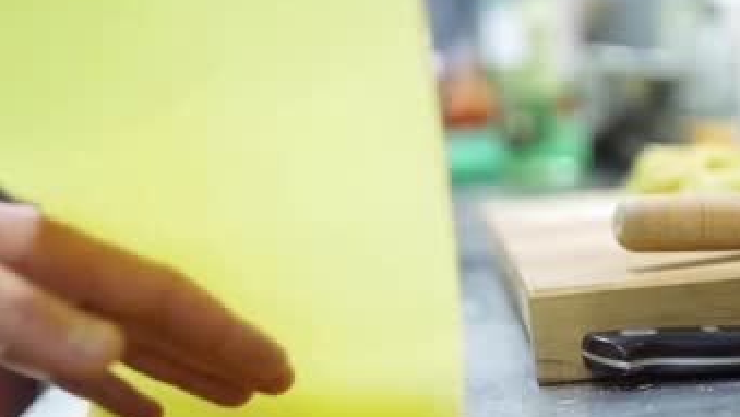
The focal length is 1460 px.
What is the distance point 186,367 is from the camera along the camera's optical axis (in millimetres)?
645

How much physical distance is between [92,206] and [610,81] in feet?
6.10

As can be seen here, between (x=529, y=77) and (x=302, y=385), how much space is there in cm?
167

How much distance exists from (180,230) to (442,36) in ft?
8.89

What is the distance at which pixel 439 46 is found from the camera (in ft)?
10.9

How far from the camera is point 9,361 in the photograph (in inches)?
21.8

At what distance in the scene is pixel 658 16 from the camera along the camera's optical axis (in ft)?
8.69

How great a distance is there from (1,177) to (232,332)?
13cm

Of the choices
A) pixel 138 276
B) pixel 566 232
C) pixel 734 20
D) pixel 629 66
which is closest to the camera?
pixel 138 276

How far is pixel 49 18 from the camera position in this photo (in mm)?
653

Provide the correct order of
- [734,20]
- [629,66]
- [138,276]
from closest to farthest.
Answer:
[138,276], [734,20], [629,66]

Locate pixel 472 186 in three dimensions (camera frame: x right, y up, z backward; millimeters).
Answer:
(162, 34, -2297)

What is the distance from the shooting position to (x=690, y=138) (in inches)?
80.1

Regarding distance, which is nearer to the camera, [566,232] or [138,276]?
[138,276]

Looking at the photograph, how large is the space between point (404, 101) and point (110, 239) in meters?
0.15

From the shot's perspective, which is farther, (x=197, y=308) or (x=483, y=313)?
(x=483, y=313)

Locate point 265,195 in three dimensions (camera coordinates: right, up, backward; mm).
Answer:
(-47, 6, -663)

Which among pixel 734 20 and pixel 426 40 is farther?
pixel 734 20

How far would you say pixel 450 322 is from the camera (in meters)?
0.66

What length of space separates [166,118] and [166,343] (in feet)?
0.33

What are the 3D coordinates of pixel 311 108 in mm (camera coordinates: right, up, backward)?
(-26, 44, -645)

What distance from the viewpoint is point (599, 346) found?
0.71m

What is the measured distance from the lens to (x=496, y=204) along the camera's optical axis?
1243 millimetres
